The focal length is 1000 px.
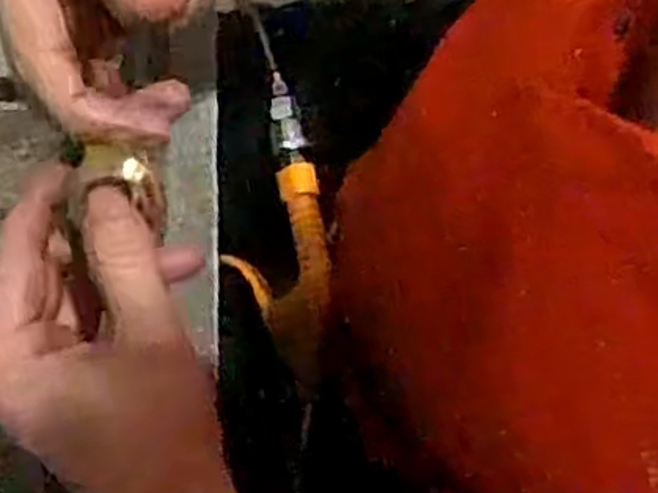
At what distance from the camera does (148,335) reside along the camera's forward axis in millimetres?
298

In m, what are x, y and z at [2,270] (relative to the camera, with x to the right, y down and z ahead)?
(-0.102, 0.008, 0.303)

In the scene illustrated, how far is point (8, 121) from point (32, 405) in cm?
20.1

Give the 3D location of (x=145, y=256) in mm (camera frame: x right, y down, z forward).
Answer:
(-57, 3, 307)

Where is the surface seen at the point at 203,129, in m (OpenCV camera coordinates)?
(-0.067, -0.062, 0.521)

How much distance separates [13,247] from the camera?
30.7 cm

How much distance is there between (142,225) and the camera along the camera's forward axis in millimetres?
312

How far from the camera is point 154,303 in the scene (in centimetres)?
30.2

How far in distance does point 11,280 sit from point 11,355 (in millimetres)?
25

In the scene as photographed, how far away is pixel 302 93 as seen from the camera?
23.33 inches

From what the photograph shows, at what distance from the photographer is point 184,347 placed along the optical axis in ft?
0.98

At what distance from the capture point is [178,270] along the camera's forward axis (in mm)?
354

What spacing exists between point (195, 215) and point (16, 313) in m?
0.22

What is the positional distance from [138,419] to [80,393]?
19mm

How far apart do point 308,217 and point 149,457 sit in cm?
30.5

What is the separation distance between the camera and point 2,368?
11.36 inches

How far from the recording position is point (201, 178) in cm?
51.9

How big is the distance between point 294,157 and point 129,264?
294 mm
